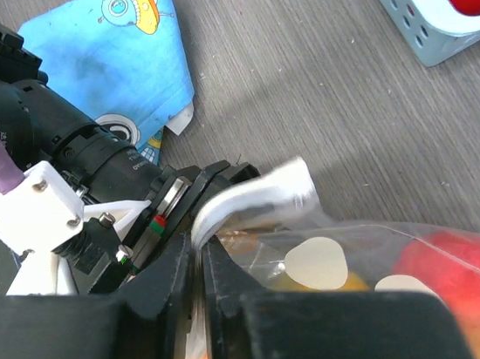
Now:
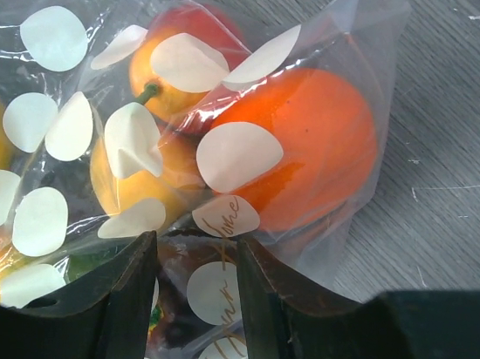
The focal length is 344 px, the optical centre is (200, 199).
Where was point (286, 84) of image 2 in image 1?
out of view
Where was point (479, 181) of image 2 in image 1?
out of view
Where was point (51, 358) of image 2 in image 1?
on the gripper
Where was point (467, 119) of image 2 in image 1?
out of view
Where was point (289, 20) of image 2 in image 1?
out of view
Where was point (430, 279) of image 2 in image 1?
out of view
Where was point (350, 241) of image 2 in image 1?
out of view
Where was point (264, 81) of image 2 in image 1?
out of view
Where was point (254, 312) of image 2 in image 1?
on the gripper
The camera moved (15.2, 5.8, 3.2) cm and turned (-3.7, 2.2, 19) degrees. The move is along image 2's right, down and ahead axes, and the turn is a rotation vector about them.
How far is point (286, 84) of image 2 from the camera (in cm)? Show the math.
Match in image 1: out of view, so can't triangulate
Depth by eye ≈ 10.8 cm
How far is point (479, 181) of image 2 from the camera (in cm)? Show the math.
Match in image 1: out of view, so can't triangulate
Depth by eye ≈ 17.5 cm
